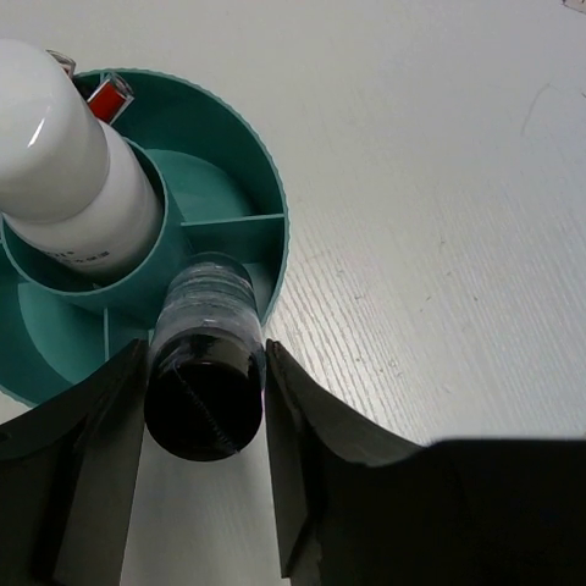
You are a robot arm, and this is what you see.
For a narrow frame that holds only half the photo, left or right, which half should go in so the part of the teal holder at pixel x=36, y=329 is included?
Answer: left
In normalised coordinates running from -1 at the left edge to +1 at the right edge, is the white bottle at pixel x=9, y=125's horizontal coordinate negative or positive?
Answer: negative
Seen from the wrist camera, if the arm fetches the white bottle at pixel x=9, y=125 and brings it back to the gripper's starting point, is the trip back a move to the left?
Answer: no
